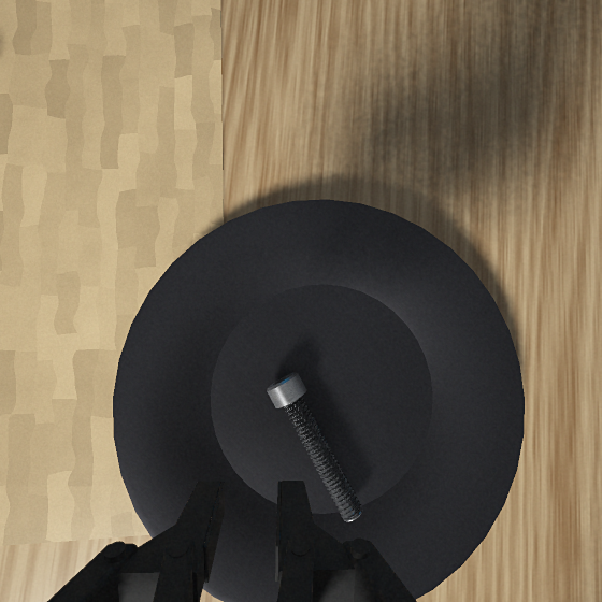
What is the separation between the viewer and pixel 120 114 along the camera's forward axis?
0.21 m

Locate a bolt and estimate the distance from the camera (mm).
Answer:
(315, 444), 175 mm

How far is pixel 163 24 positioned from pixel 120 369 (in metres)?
0.21

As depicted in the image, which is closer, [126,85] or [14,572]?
[14,572]

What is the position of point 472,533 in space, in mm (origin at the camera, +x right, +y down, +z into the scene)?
(88, 120, 178)

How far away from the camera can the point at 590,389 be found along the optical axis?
20.6cm

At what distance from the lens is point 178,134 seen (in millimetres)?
206

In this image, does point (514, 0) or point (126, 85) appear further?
point (514, 0)

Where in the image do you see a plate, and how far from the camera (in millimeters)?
[366,370], 194 millimeters

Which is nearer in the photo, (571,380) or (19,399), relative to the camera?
(19,399)

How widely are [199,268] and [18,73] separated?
164 mm

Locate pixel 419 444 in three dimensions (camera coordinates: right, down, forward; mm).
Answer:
(66, 80, 191)

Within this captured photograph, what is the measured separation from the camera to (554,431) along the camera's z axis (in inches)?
7.94

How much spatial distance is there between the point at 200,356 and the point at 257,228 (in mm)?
76

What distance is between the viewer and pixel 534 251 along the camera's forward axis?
21.4cm

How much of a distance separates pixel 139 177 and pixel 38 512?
0.19 meters

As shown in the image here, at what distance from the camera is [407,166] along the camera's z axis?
0.21 metres

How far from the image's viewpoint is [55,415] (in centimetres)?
18.4

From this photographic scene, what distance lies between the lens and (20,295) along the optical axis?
19.0cm
